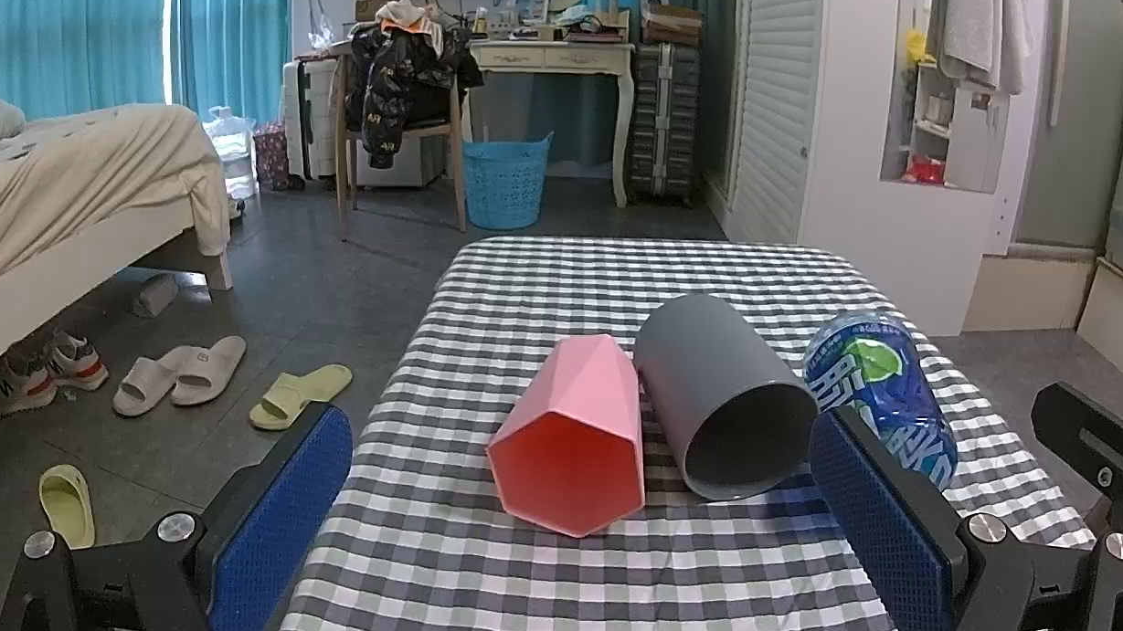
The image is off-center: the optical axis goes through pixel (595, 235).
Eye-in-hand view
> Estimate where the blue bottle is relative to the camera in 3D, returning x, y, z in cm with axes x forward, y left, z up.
[24.9, -13.9, -5.6]
